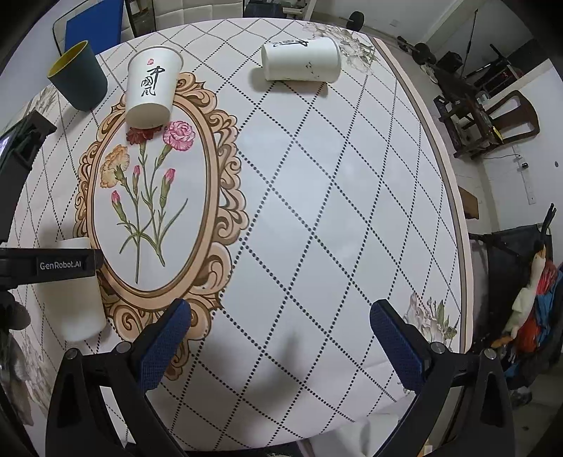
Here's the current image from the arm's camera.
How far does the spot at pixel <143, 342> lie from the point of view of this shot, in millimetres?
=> 66
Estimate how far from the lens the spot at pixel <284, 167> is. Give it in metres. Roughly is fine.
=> 0.22
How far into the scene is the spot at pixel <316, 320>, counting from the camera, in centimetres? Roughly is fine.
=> 20
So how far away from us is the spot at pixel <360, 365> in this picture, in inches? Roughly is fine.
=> 8
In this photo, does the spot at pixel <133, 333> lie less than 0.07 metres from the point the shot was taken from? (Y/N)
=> N
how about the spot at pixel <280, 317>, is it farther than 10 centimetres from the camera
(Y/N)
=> Y
